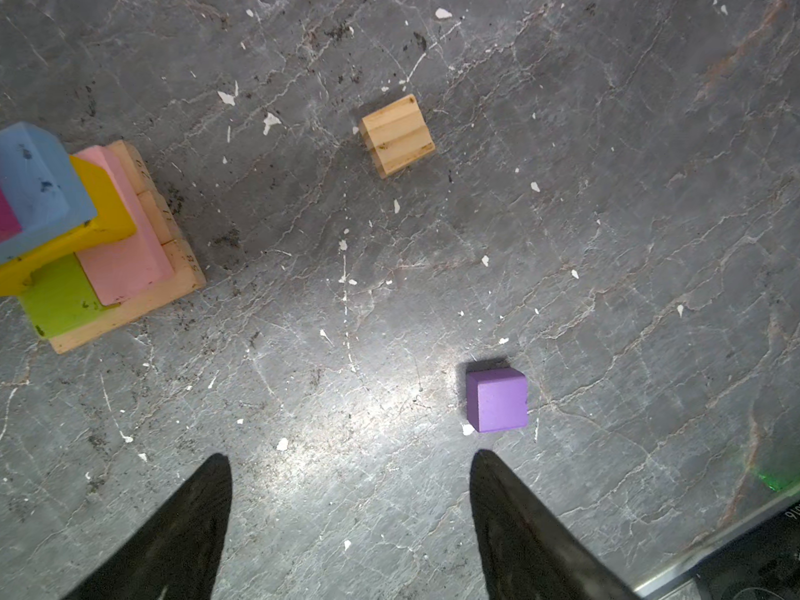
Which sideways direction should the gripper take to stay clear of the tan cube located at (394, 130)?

Left.

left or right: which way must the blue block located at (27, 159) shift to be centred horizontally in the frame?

Right.

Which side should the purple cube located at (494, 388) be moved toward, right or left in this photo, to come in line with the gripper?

Left.

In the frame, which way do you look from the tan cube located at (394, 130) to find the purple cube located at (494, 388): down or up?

Down.

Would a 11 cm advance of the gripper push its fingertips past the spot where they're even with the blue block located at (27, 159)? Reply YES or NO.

YES.

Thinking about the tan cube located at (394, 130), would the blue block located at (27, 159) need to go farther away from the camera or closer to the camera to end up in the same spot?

Farther.

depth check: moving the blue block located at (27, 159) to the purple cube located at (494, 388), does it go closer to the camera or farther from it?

Farther.

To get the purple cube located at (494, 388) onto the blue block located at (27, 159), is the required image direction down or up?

Up.

